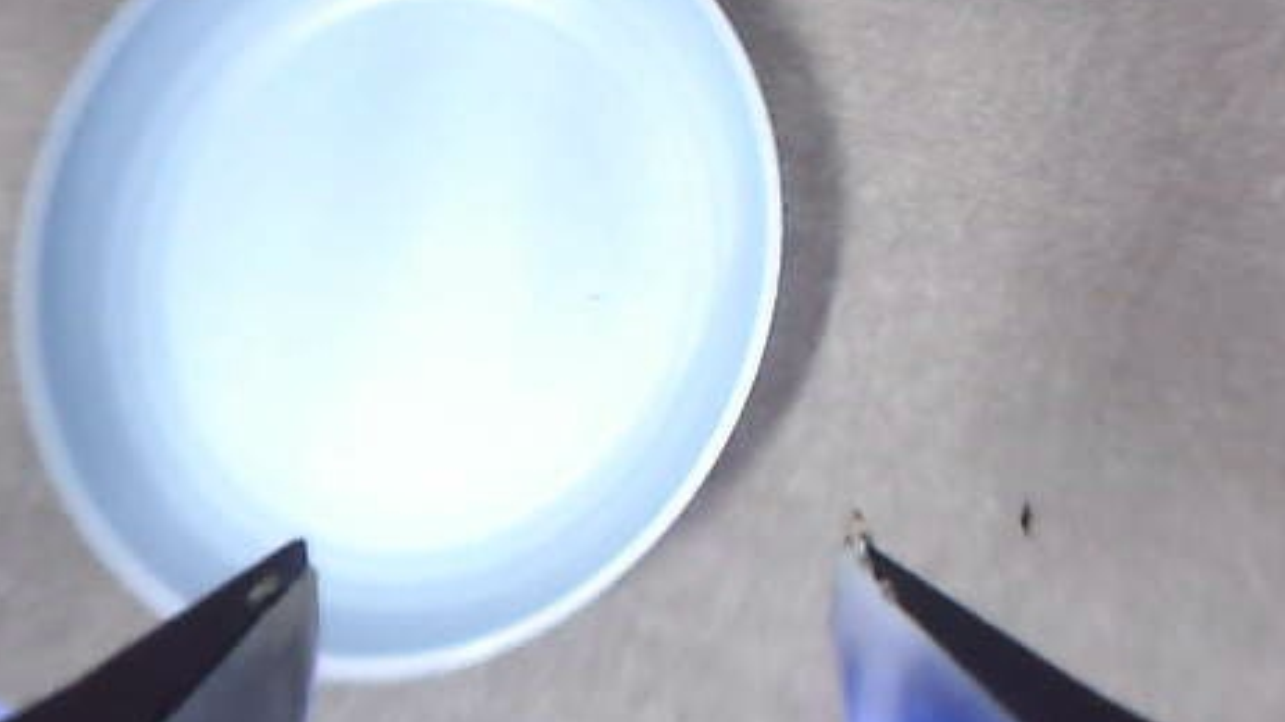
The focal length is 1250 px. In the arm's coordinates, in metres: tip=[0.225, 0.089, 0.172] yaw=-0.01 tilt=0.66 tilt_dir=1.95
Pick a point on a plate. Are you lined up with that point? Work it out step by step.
Plate: pixel (403, 217)
Going straight down, the gripper lands at: (769, 603)
Offset right in the image ~ -0.093 m
Offset up in the image ~ 0.098 m
Image right, in the arm's axes = (cos(yaw), sin(yaw)) = (cos(-0.01), sin(-0.01)) = (1.000, -0.010)
Image up, in the arm's axes = (-sin(yaw), cos(yaw)) = (0.010, 1.000)
Move = offset right * image right + offset up * image up = -0.093 * (1.000, -0.010) + 0.098 * (0.010, 1.000) = (-0.092, 0.099) m
Target = tip + move = (0.225, 0.089) + (-0.092, 0.099) = (0.133, 0.188) m
Length of the move = sqrt((-0.092)**2 + 0.099**2) = 0.135 m
Lined up (within 0.02 m)? 0.135 >= 0.02, so no
